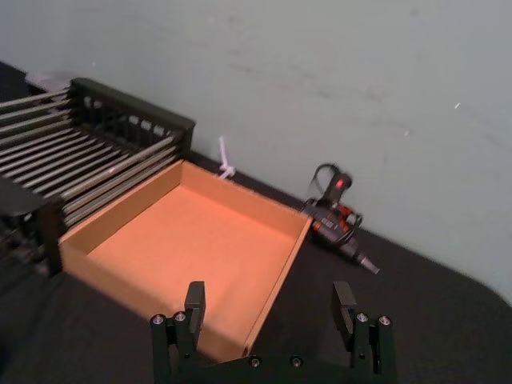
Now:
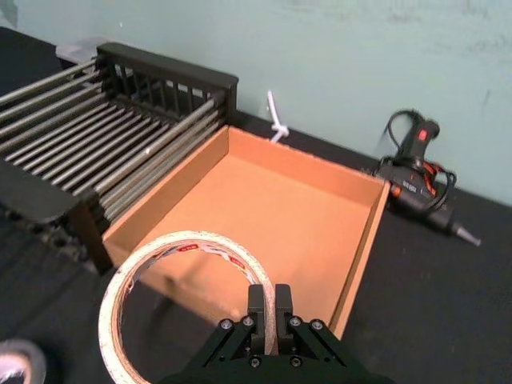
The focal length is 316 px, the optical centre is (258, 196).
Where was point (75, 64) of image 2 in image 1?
[45, 91]
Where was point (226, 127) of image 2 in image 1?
[181, 161]
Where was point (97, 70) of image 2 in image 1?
[67, 98]
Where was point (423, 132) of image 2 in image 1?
[340, 182]
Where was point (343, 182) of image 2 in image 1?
[275, 215]
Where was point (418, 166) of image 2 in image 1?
[334, 207]
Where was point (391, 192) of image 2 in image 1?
[312, 226]
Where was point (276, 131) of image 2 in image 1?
[223, 171]
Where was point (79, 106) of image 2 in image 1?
[44, 127]
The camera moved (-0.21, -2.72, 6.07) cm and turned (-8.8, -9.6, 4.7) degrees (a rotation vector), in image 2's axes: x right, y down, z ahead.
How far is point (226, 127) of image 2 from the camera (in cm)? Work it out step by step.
Same point in image 1: (181, 161)
Lens distortion: small
Without the rotation = (181, 161) rotated by (8.8, 9.6, -4.7) degrees = (229, 117)
Shift in y = 117 - 127 = -10 px
Pixels from centre = 117 - 196 = -79 px
Depth = (focal length × move down - pixels from centre × move ahead) / shift = (316 × (-2.72) - (-79) × 6.07) / (-10) = (-859.52 - (-479.53)) / (-10) = -379.99 / (-10) = 38.0 cm
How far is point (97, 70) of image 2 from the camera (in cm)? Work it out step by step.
Same point in image 1: (67, 98)
Lens distortion: small
Without the rotation = (67, 98) rotated by (8.8, 9.6, -4.7) degrees = (116, 67)
Shift in x = 116 - 97 = 19 px
Pixels from centre = 116 - 258 = -142 px
Depth = (focal length × move right - pixels from centre × move ahead) / shift = (316 × (-0.21) - (-142) × 6.07) / 19 = (-66.36 - (-861.94)) / 19 = 795.58 / 19 = 41.9 cm
